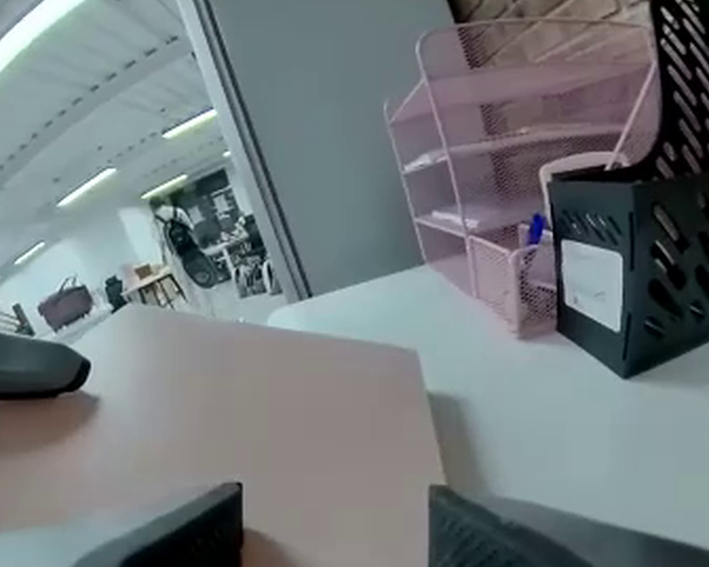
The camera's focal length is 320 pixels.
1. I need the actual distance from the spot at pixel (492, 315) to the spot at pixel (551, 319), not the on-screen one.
7 cm
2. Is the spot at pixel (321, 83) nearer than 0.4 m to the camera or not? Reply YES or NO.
NO
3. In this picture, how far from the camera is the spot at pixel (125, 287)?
336 cm
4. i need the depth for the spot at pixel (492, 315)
31 cm
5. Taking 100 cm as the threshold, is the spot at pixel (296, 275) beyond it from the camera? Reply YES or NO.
NO
